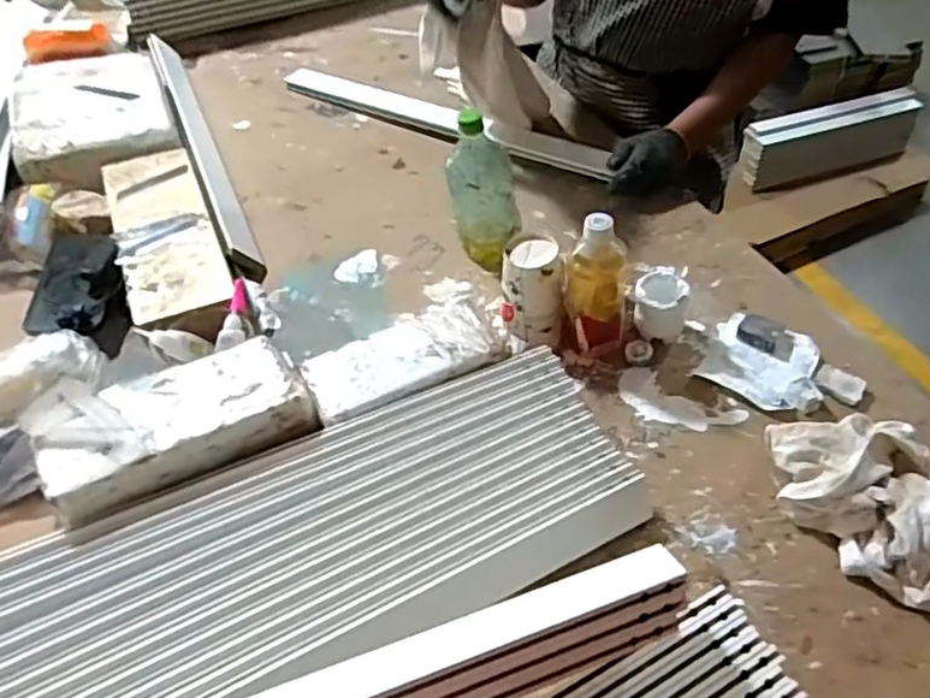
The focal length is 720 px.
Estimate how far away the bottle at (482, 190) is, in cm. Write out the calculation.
Edges: (468, 107), (495, 273)
Physical size ≈ 21.6 cm
Size in the image = √((495 - 468)² + (273 - 107)²) = 168 px
Distance = focal length × physical size / size in the image = 720 × 21.6 / 168 = 92.6 cm
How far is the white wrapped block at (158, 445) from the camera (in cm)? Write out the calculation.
Edges: (38, 474), (300, 375)
Physical size ≈ 26.7 cm
Size in the image = √((300 - 38)² + (474 - 375)²) = 280 px
Distance = focal length × physical size / size in the image = 720 × 26.7 / 280 = 68.7 cm
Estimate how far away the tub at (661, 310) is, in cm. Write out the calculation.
Edges: (663, 268), (663, 342)
Physical size ≈ 8.9 cm
Size in the image = 342 - 268 = 74 px
Distance = focal length × physical size / size in the image = 720 × 8.9 / 74 = 86.6 cm
